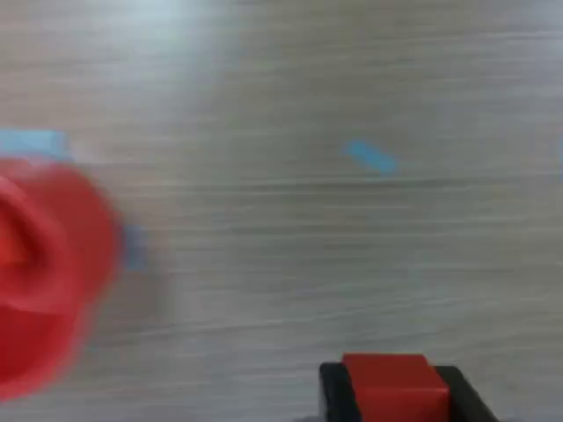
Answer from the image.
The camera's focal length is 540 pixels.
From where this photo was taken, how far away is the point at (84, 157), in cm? 25.6cm or so.
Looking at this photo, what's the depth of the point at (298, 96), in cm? The point at (298, 96) sits about 24.6cm away.
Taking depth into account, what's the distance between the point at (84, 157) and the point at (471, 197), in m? 0.183m or so.
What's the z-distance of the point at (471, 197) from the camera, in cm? 25.4cm from the camera.
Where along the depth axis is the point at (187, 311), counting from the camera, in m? I'd say 0.273m.
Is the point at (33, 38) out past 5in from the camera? yes
